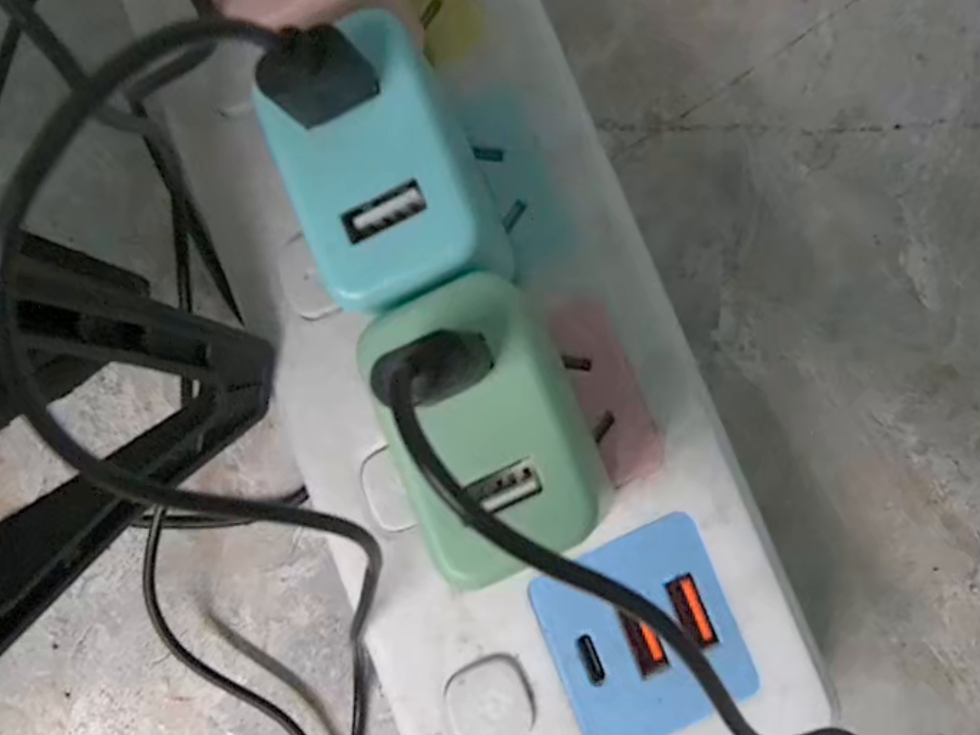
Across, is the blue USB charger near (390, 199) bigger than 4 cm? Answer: no
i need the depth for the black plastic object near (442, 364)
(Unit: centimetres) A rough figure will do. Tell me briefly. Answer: Roughly 13 cm.
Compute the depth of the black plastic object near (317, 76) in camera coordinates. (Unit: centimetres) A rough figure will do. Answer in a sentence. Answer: Its depth is about 14 cm.
